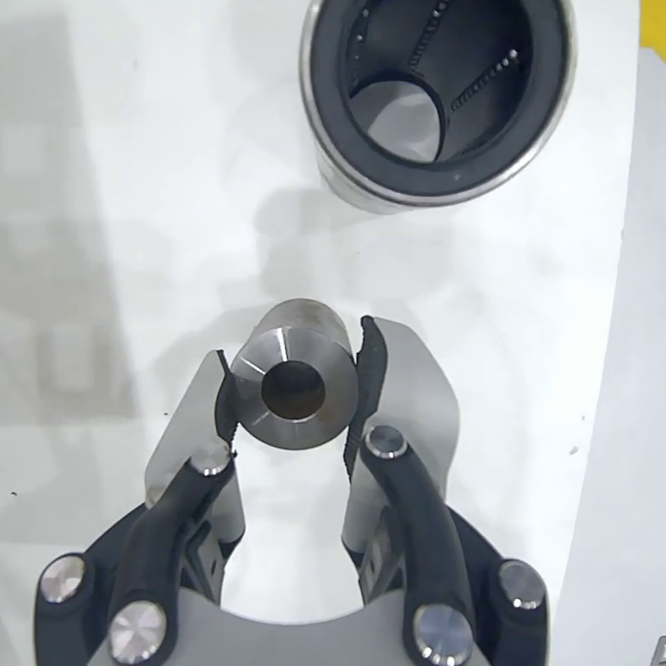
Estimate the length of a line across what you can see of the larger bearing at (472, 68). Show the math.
True size ≈ 5.0 cm
Endpoints: (299, 68), (574, 68)
Apparent size = 574 − 299 = 275 px
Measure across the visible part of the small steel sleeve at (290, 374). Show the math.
True size ≈ 3.3 cm
Endpoints: (232, 377), (355, 371)
Apparent size = √((355 − 232)² + (377 − 371)²) = 123 px
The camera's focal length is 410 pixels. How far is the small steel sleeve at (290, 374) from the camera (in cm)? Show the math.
Depth = focal length × true size / apparent size = 410 × 3.3 / 123 = 11.0 cm
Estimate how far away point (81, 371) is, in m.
0.176
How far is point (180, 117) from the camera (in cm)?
14.0
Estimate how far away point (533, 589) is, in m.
0.067
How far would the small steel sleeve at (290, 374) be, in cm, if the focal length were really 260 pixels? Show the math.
Depth = focal length × true size / apparent size = 260 × 3.3 / 123 = 7.0 cm
